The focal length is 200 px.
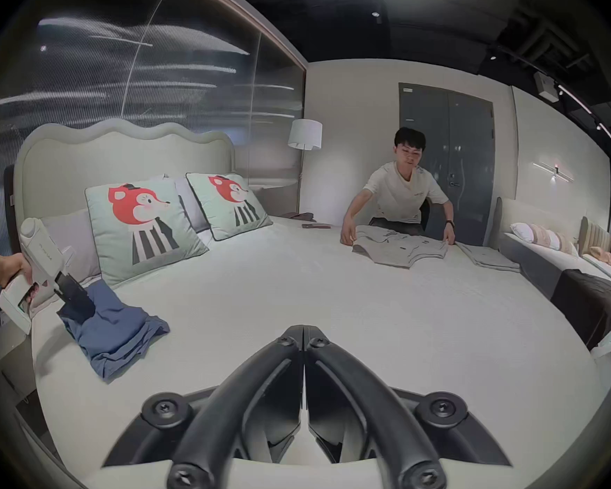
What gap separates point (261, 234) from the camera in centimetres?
97.1

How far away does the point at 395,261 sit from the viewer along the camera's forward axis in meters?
0.701

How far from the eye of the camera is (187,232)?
2.096 feet

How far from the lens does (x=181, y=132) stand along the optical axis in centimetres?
96.1

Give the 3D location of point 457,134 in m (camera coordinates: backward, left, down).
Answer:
(-1.830, -1.984, -1.433)

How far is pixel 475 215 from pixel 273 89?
302.4cm

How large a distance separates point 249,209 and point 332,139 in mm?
2030

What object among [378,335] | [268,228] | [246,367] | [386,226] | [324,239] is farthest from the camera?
[386,226]

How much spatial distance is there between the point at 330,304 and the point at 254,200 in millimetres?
846

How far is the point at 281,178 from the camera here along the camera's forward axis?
2324 mm

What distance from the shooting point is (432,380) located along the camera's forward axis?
228mm

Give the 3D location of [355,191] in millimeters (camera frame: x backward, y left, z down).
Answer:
(-2552, -673, -708)

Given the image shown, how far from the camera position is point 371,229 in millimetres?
1145

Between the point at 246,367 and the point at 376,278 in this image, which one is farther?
the point at 376,278

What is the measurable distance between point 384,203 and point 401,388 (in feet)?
4.033

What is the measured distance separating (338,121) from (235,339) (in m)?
2.825

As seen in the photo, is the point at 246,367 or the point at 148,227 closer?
the point at 246,367

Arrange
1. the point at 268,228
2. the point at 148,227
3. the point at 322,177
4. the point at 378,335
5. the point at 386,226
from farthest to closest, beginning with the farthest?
1. the point at 322,177
2. the point at 386,226
3. the point at 268,228
4. the point at 148,227
5. the point at 378,335

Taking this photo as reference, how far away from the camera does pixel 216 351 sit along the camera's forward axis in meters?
0.288

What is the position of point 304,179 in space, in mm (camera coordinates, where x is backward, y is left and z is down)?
(-2744, 19, -929)

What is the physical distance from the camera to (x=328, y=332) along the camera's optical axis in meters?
0.356

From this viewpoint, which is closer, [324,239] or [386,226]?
[324,239]

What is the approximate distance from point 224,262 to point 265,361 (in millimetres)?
619
